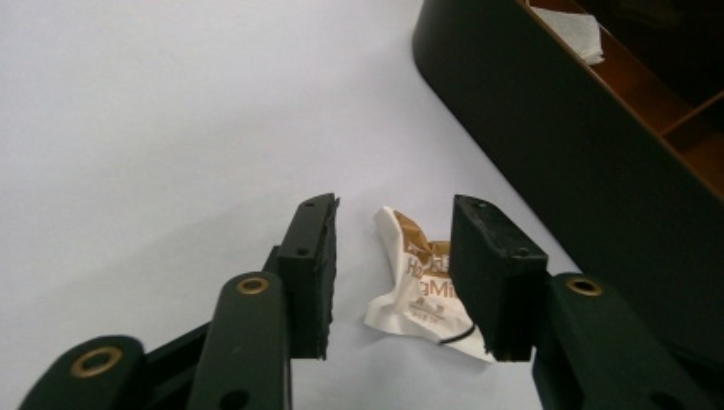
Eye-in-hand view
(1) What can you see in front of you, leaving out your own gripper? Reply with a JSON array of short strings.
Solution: ["white and brown wrapped packet", "dark box with brown compartments", "white item inside the box", "pale tabletop"]
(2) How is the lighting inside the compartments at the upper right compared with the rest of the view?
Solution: Dim and shadowy
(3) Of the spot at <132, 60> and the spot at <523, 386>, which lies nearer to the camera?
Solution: Between the spot at <132, 60> and the spot at <523, 386>, the lens is nearest to the spot at <523, 386>.
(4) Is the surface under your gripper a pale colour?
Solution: Yes, the surface is a pale, whitish colour.
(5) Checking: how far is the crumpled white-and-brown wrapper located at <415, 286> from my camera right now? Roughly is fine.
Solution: The crumpled white-and-brown wrapper located at <415, 286> lies at roughly 135 millimeters from the camera.
